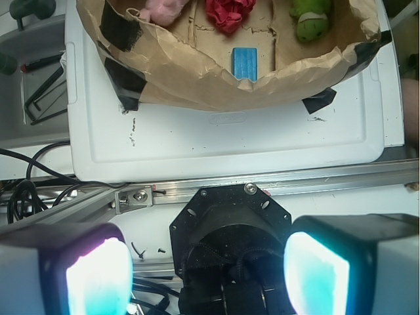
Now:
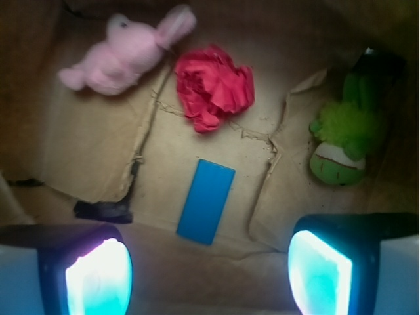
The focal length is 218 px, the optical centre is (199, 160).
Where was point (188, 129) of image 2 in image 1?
[219, 37]
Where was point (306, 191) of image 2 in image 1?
[300, 51]
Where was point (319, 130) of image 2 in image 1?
[296, 9]
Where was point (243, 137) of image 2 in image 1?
[253, 32]
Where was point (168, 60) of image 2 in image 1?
out of view
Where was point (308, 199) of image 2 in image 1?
[303, 56]
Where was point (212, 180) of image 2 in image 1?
[243, 57]
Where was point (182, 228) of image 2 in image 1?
hidden
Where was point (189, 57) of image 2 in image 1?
out of view
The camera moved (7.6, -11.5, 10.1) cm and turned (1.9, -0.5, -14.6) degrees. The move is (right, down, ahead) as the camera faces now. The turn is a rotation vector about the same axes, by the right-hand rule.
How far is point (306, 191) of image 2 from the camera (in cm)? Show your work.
In image 1: (300, 51)
Lens distortion: small
Without the rotation = (300, 51) rotated by (-1.9, 0.5, 14.6) degrees = (324, 88)
Shift in y = 88 - 191 = -103 px
Pixels from centre = 88 - 160 = -72 px
Depth = (focal length * move down - pixels from centre * move ahead) / shift = (218 * (-11.5) - (-72) * 10.1) / (-103) = (-2507 - (-727.2)) / (-103) = -1779.8 / (-103) = 17.3 cm
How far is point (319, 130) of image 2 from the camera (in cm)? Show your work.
In image 1: (296, 9)
Lens distortion: too large to triangulate
Depth by eye ≈ 15.0 cm
